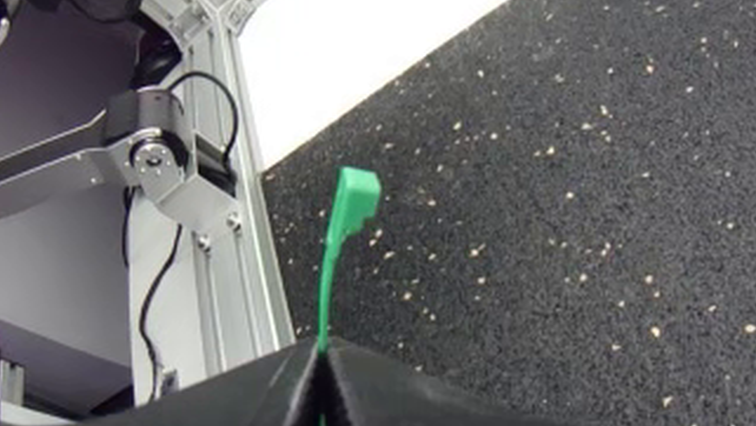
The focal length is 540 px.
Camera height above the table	31.5 centimetres
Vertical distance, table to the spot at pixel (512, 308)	0.0 centimetres
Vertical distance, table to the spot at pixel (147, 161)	13.5 centimetres
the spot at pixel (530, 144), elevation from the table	0.0 centimetres
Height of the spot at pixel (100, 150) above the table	16.9 centimetres
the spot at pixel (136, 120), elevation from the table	16.0 centimetres
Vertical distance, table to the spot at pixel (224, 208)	4.3 centimetres
